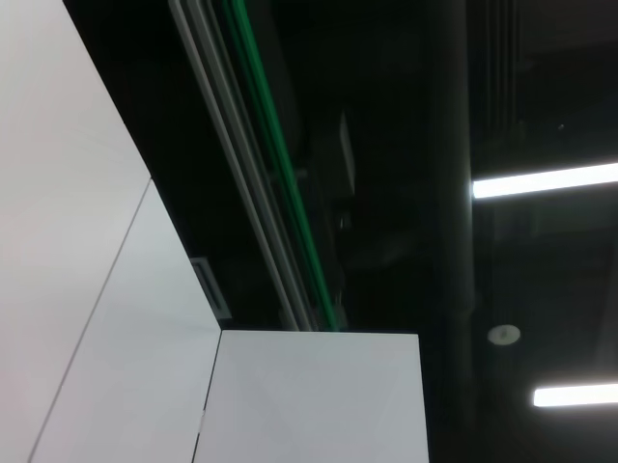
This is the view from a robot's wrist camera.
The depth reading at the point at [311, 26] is 7.1 feet.
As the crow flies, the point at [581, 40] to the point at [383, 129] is 2.7 feet.
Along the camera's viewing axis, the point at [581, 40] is 7.5 feet out.
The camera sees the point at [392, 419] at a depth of 3.3 feet.
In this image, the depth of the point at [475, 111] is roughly 8.4 feet.
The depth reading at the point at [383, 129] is 8.2 feet.
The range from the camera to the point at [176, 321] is 3.2 feet.
